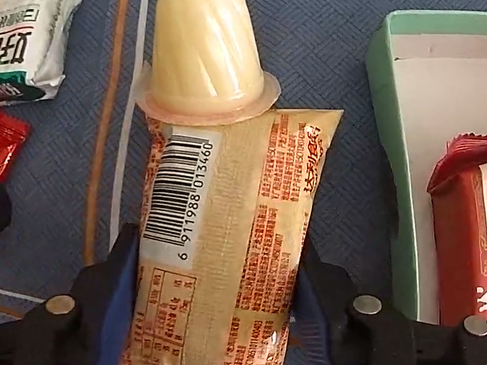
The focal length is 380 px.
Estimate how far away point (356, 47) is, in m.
0.139
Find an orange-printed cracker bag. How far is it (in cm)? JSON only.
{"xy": [227, 195], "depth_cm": 9.9}
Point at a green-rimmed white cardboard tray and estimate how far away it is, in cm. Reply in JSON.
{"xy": [447, 73], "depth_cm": 13.0}
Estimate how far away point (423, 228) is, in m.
0.117
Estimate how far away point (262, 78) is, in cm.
11.7
